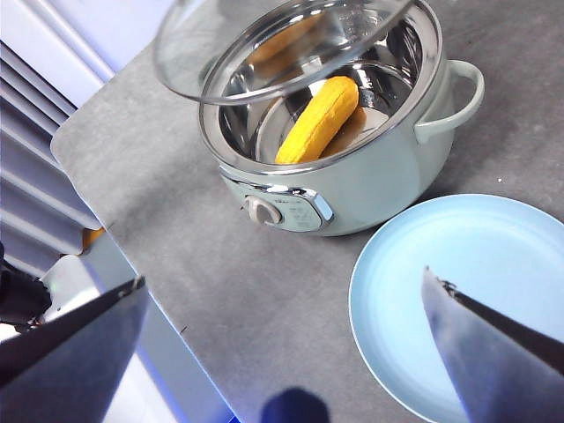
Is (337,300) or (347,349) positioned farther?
(337,300)

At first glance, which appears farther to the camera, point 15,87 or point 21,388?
point 15,87

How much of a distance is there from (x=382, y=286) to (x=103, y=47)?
4.509 feet

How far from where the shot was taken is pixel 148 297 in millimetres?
119

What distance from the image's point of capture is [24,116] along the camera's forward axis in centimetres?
136.5

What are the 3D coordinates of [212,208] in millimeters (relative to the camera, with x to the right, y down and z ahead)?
(-99, -2, 518)

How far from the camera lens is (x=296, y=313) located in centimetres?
40.3

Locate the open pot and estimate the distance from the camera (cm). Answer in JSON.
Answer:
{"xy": [352, 168], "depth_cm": 31.9}

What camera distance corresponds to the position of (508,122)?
16.48 inches

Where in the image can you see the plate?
(466, 292)

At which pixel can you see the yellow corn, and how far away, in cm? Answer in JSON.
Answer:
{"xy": [318, 118], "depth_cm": 40.8}

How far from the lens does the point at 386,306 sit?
14.51 inches

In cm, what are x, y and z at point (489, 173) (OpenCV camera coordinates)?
(20.0, -3.7, 39.8)

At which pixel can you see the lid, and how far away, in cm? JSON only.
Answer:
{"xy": [264, 43], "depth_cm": 44.1}

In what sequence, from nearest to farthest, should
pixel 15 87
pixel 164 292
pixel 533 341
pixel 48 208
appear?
pixel 533 341, pixel 164 292, pixel 15 87, pixel 48 208

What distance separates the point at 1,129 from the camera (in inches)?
52.33

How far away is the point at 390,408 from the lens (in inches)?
13.03

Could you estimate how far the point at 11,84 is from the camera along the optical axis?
1280 mm

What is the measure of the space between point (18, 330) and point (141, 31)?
3.917ft

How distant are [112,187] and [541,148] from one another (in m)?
0.57

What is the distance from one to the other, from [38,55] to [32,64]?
0.04 m
